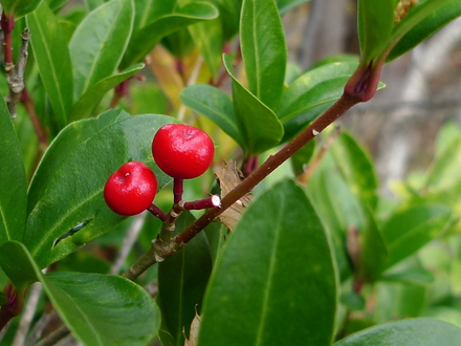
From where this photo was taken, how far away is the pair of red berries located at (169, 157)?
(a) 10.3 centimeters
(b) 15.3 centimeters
a
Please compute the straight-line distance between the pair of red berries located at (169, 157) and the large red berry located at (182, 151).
0.2 centimeters
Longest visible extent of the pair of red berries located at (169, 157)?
1.7 centimeters
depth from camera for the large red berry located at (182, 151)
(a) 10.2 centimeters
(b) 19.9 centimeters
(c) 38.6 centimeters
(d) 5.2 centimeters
a
